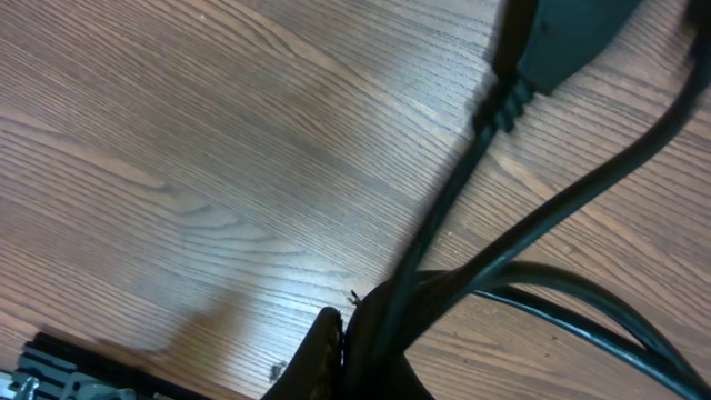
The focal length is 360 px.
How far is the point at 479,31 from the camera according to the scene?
0.923 feet

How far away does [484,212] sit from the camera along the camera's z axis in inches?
12.82

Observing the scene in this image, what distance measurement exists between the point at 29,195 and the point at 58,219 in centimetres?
3.0

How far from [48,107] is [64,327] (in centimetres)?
21.6

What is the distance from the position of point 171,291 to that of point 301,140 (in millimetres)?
196

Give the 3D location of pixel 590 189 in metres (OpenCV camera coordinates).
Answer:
(0.211, -0.010, 0.323)

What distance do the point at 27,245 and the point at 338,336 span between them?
1.279 feet

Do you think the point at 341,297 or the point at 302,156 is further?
the point at 341,297

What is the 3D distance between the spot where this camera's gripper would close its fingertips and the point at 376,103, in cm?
23.1

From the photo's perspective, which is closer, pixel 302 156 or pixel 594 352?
pixel 302 156

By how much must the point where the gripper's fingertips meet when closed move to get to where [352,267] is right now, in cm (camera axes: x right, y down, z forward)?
(-0.3, 2.9, 24.5)

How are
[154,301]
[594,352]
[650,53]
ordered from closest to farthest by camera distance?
[650,53] → [154,301] → [594,352]

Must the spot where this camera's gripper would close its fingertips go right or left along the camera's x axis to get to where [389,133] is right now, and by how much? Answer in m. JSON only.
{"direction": "right", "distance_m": 0.028}

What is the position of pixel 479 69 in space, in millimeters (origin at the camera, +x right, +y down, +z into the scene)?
(99, -105, 289)

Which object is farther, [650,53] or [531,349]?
[531,349]

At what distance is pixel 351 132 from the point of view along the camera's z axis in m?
0.303

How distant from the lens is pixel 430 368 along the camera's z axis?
37.6cm

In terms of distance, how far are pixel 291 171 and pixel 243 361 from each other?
0.209 meters

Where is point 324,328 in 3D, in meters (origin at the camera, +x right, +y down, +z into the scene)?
(-0.007, 0.028, 0.080)

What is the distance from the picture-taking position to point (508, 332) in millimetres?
364

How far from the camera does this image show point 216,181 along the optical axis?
0.314 meters

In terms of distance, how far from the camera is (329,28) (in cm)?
27.9

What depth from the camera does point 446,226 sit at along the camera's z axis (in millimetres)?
329

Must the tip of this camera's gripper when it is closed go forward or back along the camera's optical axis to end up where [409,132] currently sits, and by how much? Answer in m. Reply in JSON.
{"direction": "forward", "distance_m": 0.208}

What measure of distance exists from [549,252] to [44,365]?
494 mm

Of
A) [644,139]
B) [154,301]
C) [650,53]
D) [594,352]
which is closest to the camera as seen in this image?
[650,53]

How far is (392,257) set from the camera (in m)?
0.337
